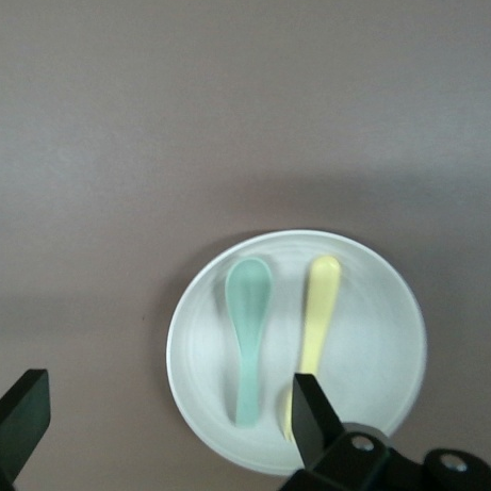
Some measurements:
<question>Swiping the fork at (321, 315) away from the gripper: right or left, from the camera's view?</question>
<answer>Right</answer>
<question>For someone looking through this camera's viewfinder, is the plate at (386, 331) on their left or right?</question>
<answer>Right</answer>
